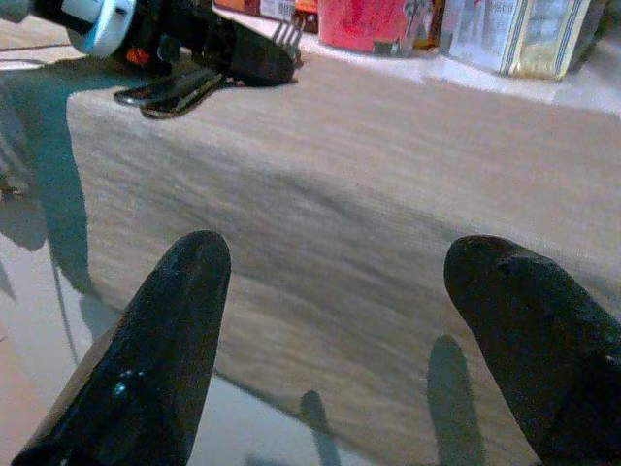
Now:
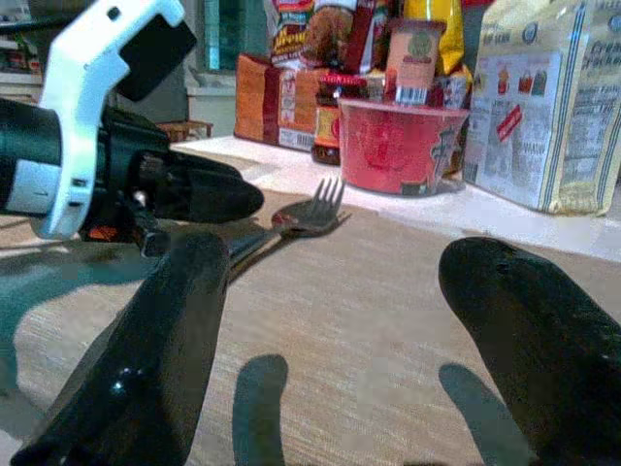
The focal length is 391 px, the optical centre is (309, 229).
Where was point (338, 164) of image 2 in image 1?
[318, 32]
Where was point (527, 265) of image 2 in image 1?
on the gripper
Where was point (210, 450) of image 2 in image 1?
[191, 171]
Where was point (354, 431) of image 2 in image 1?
[298, 155]
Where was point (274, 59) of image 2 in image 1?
out of view
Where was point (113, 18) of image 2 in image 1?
out of view
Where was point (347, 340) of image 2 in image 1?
[303, 119]
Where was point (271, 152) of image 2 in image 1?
[252, 21]
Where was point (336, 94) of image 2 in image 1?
out of view
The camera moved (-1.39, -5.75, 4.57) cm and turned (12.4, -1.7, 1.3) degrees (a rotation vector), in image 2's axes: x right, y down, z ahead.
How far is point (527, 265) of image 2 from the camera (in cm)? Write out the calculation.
In image 1: it moves with the camera, so can't triangulate
Depth: about 7.7 cm
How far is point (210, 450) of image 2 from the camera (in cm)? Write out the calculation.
In image 1: (191, 171)
Lens distortion: small
With the camera's turn undone = (191, 171) rotated by (-12.4, 1.7, -1.3) degrees = (204, 259)
Parallax in y = 259 - 450 = -191 px
Pixels from centre = 259 - 229 = 30 px
Depth = (focal length * move down - pixels from centre * move ahead) / parallax = (391 * (-5.75) - 30 * 4.57) / (-191) = (-2248.25 - 137.1) / (-191) = -2385.35 / (-191) = 12.5 cm
